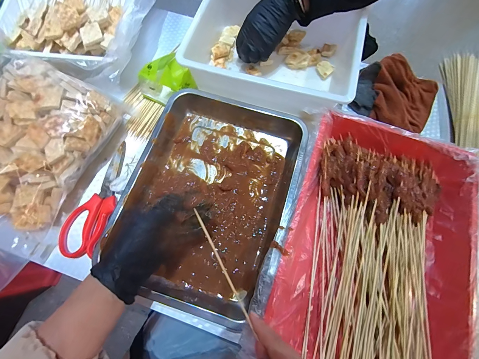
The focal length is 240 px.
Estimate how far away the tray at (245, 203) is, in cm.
40.1
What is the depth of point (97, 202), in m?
0.41
